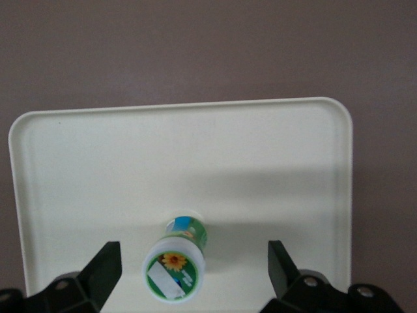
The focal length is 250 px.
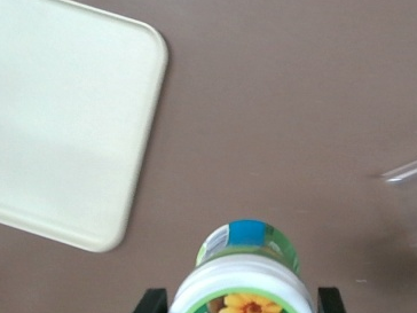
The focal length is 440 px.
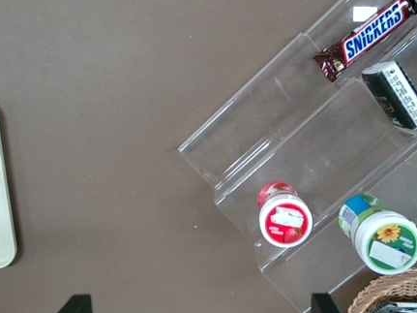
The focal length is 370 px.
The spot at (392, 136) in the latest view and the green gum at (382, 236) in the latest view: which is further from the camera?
spot at (392, 136) in the latest view
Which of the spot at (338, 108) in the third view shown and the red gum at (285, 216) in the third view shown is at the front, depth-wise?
red gum at (285, 216) in the third view shown
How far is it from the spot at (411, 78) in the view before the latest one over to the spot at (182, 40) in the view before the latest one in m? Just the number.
0.250
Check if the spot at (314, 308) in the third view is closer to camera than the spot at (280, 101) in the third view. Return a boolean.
True
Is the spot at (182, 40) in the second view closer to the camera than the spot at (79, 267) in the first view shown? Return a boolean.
False
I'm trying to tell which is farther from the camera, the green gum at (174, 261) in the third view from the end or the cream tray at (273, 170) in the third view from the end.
cream tray
